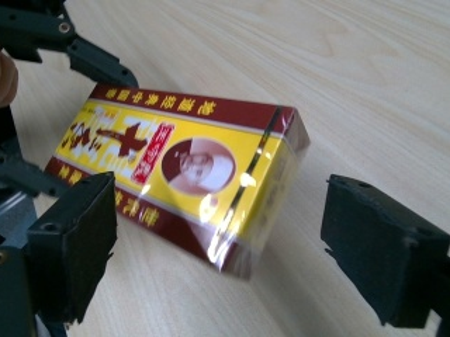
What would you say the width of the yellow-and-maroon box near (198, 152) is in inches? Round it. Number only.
2
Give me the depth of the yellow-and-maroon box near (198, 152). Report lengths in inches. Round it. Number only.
5
